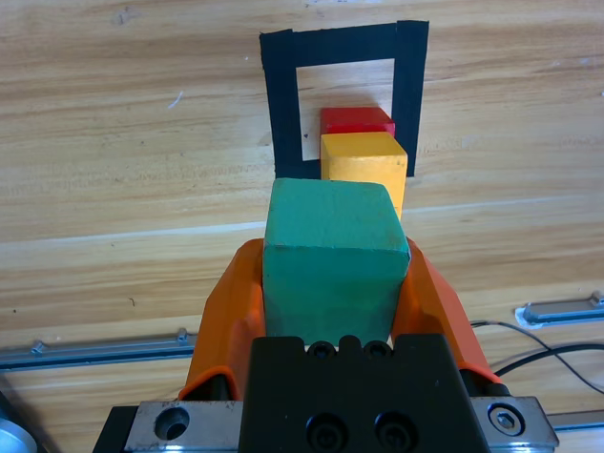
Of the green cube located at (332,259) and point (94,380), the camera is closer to the green cube located at (332,259).
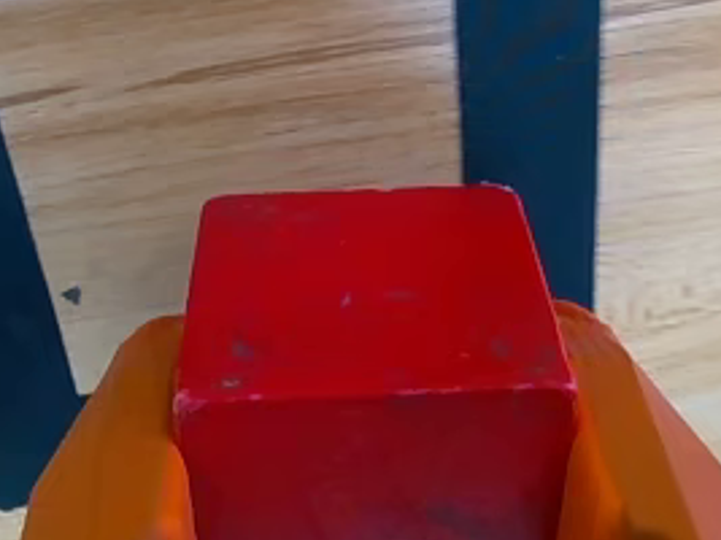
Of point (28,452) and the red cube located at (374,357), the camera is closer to the red cube located at (374,357).
